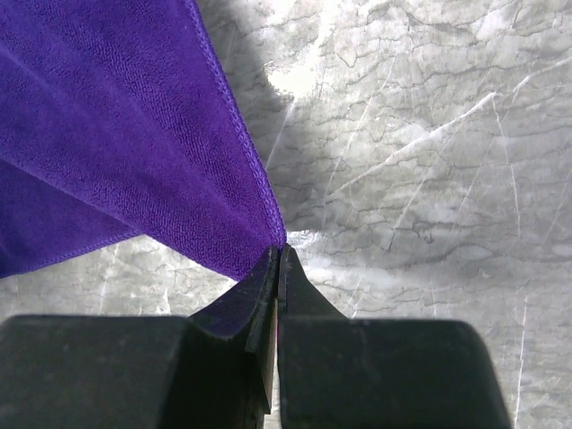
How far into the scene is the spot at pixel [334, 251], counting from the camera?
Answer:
19.3cm.
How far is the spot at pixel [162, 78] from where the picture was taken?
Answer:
18.3cm.
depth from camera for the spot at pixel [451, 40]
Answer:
15.6cm.
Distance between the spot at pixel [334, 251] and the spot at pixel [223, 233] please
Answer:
6.1cm.
